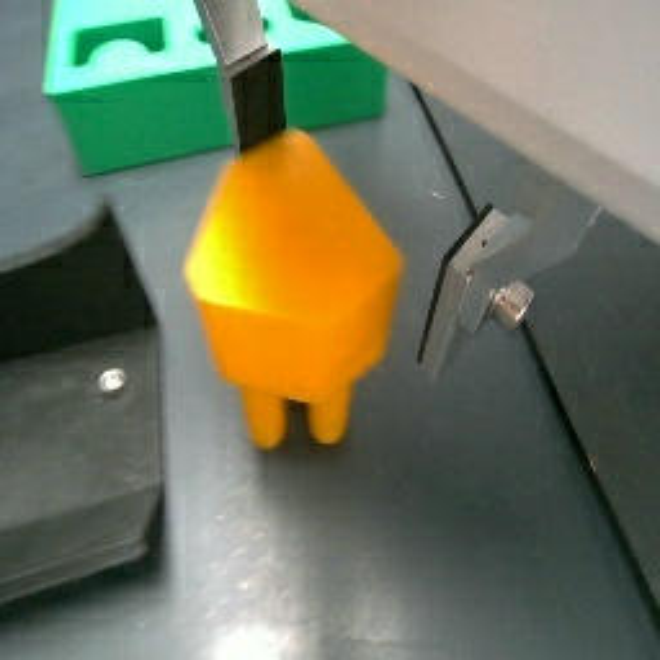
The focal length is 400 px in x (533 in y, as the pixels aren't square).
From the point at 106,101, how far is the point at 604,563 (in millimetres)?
337

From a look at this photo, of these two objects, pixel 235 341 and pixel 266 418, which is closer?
pixel 235 341

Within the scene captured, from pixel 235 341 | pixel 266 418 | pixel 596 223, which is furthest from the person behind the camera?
pixel 596 223

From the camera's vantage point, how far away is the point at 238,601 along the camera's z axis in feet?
0.572

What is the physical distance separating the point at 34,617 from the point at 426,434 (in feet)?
0.617

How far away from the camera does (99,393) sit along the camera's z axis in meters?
0.207

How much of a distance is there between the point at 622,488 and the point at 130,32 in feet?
1.196

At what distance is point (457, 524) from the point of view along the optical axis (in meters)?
0.190

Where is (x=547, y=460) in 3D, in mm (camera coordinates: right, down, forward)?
(115, 50, 204)

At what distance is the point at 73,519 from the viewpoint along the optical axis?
175 millimetres

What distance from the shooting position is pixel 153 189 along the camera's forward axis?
0.280 m

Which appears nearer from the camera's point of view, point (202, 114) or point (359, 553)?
point (359, 553)

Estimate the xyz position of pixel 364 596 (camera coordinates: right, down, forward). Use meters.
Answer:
(0.019, 0.088, 0.176)

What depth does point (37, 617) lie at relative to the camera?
170mm

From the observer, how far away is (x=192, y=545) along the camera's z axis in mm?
183

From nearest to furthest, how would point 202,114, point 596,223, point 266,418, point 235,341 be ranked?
point 235,341
point 266,418
point 596,223
point 202,114

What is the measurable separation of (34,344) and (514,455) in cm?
25.3

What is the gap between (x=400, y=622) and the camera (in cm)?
17.2

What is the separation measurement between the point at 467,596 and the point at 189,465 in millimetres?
138

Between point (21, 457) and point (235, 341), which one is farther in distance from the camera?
point (21, 457)

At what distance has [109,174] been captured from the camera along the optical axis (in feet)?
0.939

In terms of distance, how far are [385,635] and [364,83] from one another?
0.876 feet

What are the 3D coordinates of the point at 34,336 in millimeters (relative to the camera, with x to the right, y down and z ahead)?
(-149, 3, 206)
